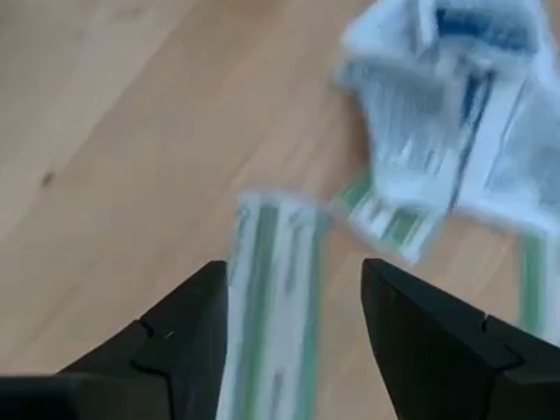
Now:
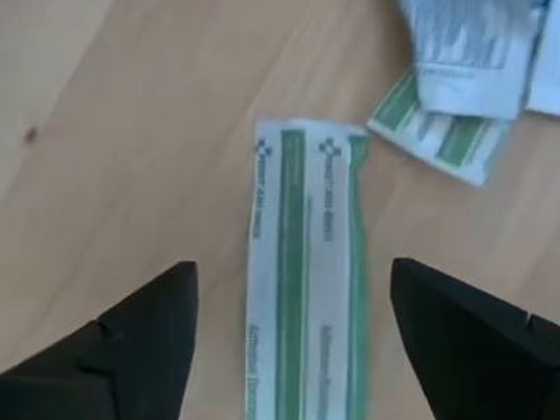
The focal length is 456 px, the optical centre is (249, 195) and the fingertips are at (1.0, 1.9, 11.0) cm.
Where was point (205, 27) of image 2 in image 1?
[206, 110]
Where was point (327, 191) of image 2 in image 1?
[292, 255]
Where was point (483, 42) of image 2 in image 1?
[424, 153]
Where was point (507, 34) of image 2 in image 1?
[442, 149]
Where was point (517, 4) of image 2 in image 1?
[450, 127]
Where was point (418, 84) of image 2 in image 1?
[373, 177]
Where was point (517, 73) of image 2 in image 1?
[449, 176]
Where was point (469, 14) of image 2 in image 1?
[414, 129]
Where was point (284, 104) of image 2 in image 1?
[264, 180]
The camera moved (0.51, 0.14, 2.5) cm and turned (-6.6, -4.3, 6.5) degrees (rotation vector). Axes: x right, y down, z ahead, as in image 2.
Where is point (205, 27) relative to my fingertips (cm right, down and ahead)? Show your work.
Match in image 1: (206, 110)
Lens distortion: small
Corrected for the turn = (206, 110) rotated by (6.6, 4.3, -6.5) degrees = (227, 59)
Disparity in y = 59 - 27 = 32 px
Pixels from centre = 59 - 195 = -136 px
Depth = (focal length · move down - pixels from centre · move ahead) / disparity = (456 · 0.14 - (-136) · 2.5) / 32 = (63.84 - (-340)) / 32 = 403.84 / 32 = 12.6 cm
Right of the camera = (x - centre x) · depth / focal length = (205 - 249) · 12.6 / 456 = -1.2 cm
Down from the camera = (y - centre y) · depth / focal length = (27 - 195) · 12.6 / 456 = -4.6 cm
From the fingertips = (right, down, depth) - fingertips = (-1.2, -4.6, 12.6) - (1.0, 1.9, 11.0) = (-2.2, -6.5, 1.6) cm
Between the fingers? no
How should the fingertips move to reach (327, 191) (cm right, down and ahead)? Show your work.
Match in image 1: (292, 255)
Lens distortion: small
Corrected for the turn = (292, 255) rotated by (6.6, 4.3, -6.5) degrees = (330, 195)
Disparity in y = 195 - 191 = 4 px, too small to triangulate
Estimated depth ≈ 12.6 cm
Right of the camera = (x - centre x) · depth / focal length = (327 - 249) · 12.6 / 456 = 2.2 cm
Down from the camera = (y - centre y) · depth / focal length = (191 - 195) · 12.6 / 456 = -0.1 cm
From the fingertips = (right, down, depth) - fingertips = (2.2, -0.1, 12.6) - (1.0, 1.9, 11.0) = (1.2, -2.0, 1.6) cm
Between the fingers? no
